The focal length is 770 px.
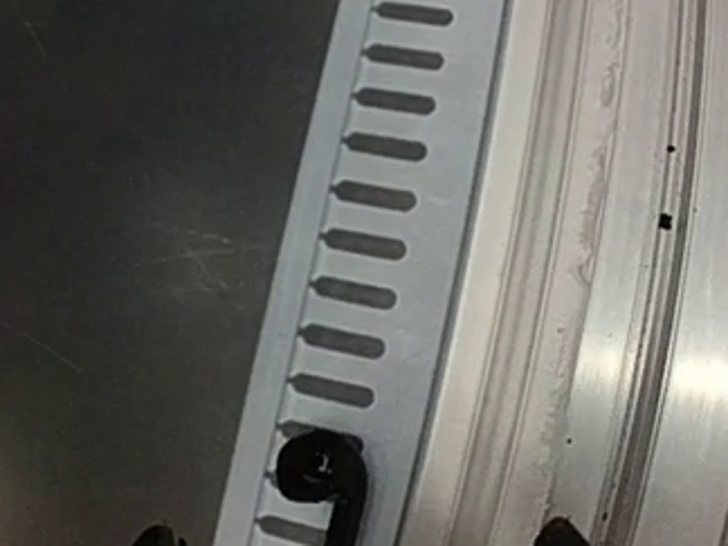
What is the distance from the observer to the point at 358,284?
0.167 meters

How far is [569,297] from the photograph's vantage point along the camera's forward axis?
16.1cm

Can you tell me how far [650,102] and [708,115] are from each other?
0.047ft

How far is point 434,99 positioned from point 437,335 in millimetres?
53

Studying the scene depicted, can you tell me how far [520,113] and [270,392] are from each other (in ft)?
0.271

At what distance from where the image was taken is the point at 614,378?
6.21 inches

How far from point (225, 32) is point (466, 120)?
6.2cm

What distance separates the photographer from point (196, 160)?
175mm

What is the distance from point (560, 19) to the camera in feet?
0.547

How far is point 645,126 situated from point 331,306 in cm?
8.1

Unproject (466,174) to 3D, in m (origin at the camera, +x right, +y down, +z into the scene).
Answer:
(0.022, -0.022, 0.166)

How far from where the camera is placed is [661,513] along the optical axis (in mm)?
153

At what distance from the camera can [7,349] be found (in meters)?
0.177

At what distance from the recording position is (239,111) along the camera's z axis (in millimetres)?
175

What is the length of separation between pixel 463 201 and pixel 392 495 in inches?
2.59

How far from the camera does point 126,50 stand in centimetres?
18.1

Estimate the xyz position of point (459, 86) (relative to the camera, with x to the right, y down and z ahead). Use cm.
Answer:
(2.2, -4.2, 16.8)

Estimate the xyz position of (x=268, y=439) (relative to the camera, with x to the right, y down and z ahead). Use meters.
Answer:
(-0.021, 0.037, 0.166)
